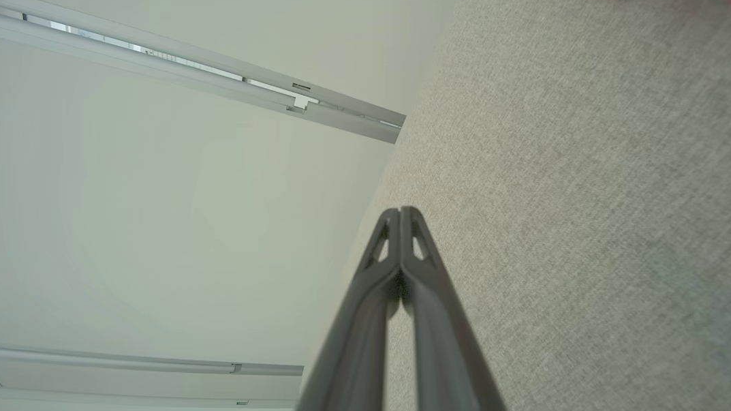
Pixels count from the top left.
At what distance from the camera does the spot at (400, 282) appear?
Looks like 0.081 metres.
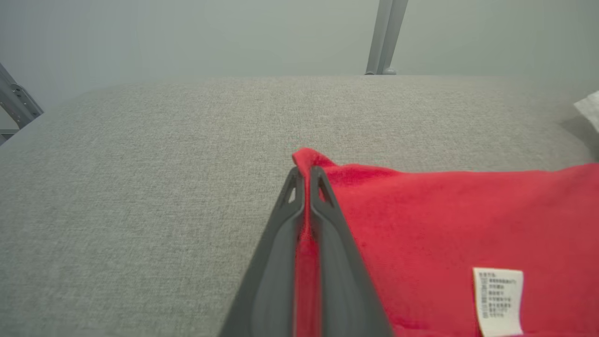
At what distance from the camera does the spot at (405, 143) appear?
Looks like 0.198 metres.
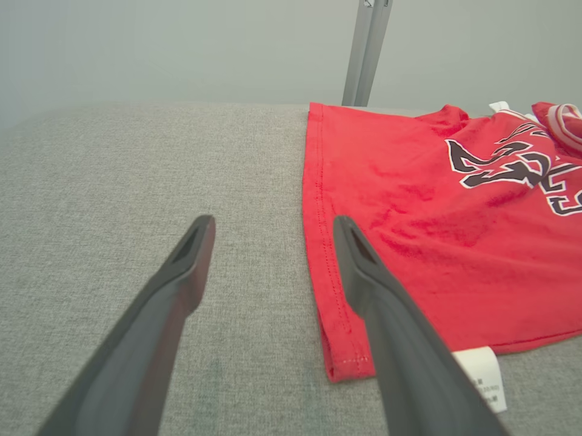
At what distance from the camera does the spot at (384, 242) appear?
Looks like 0.211 metres.
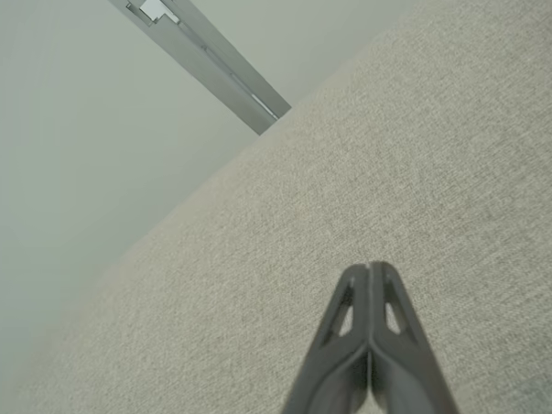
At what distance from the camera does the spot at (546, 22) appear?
Looks like 0.218 metres.
